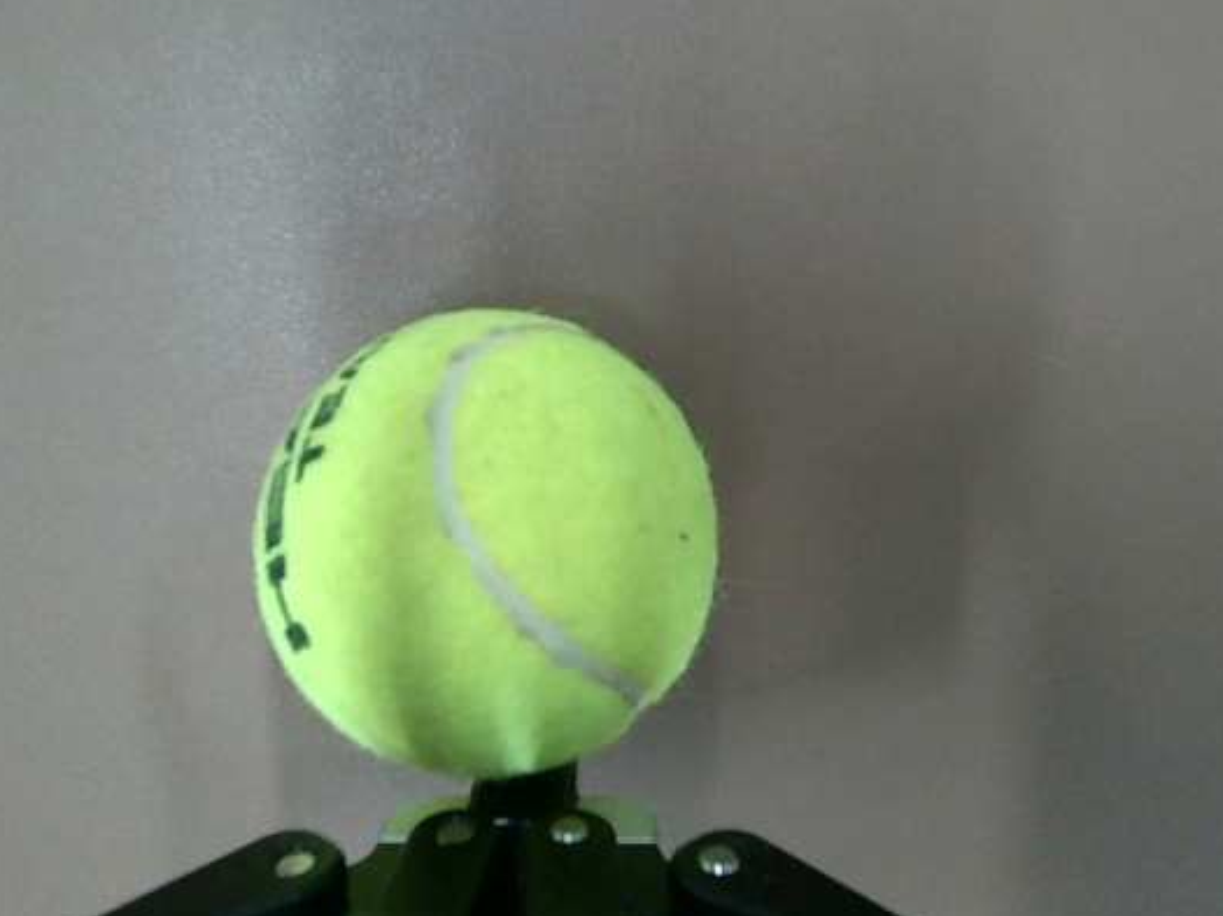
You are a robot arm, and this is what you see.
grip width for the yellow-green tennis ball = 6cm
